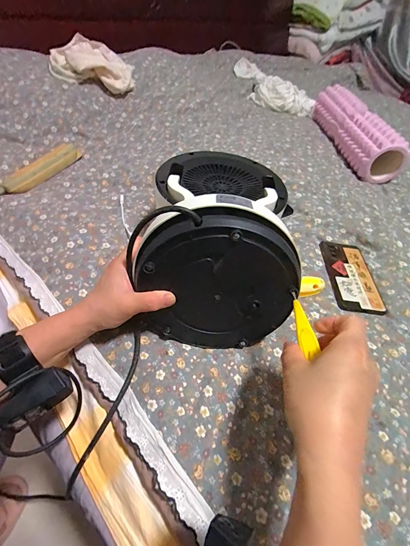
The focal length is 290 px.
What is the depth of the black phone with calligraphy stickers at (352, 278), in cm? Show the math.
Endpoints: (321, 241), (385, 314)
Real size ≈ 17.1 cm
Apparent size = √((385 − 321)² + (314 − 241)²) = 97 px
Depth = focal length × real size ÷ apparent size = 290 × 17.1 ÷ 97 = 51.1 cm
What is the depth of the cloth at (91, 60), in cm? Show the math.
Endpoints: (49, 55), (134, 82)
Real size ≈ 23.6 cm
Apparent size = √((134 − 49)² + (82 − 55)²) = 89 px
Depth = focal length × real size ÷ apparent size = 290 × 23.6 ÷ 89 = 76.9 cm
